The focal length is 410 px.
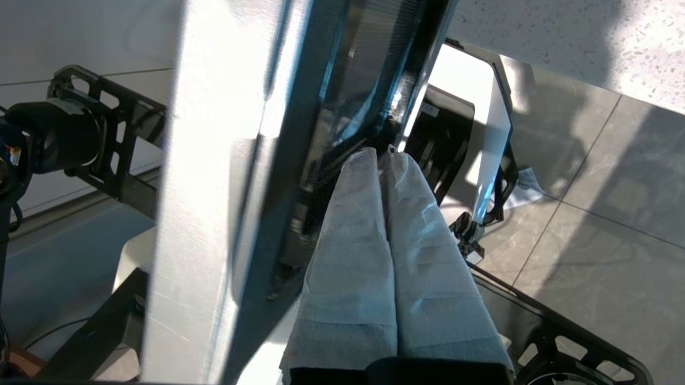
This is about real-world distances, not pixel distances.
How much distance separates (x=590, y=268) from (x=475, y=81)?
27.34 inches

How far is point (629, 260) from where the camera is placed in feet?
3.65

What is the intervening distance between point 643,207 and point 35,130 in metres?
1.27

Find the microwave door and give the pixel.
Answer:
(217,147)

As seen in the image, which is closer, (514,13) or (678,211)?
(514,13)

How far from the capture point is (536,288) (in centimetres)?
124.6

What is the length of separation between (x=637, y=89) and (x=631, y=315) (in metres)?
1.15

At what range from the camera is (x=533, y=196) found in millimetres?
1139

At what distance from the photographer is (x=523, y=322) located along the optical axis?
1.484 feet

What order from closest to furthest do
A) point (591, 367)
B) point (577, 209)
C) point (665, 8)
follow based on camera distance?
point (665, 8) < point (591, 367) < point (577, 209)

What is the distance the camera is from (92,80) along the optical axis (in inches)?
19.29

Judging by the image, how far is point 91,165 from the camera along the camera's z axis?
50.5 centimetres

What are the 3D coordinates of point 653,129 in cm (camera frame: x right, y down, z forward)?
(74.5, -15.3, 97.2)

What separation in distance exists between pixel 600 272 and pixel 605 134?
1.335 feet

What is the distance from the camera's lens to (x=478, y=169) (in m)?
0.93

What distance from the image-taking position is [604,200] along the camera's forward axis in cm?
107.7

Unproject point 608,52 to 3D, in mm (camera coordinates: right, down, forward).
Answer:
(198, -104, 300)
